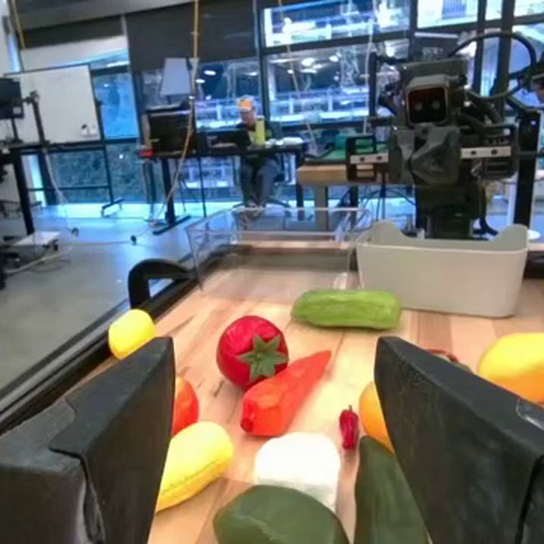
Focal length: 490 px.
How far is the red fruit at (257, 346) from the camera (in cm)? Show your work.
Real size ≈ 6.4 cm
Endpoints: (218, 366), (281, 334)
Size in the image = √((281 - 218)² + (366 - 334)²) = 71 px
Distance from the camera = focal length · real size / size in the image = 490 · 6.4 / 71 = 44.2 cm
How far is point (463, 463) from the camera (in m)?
0.073
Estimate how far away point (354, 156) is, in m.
0.591
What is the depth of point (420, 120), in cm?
56.2
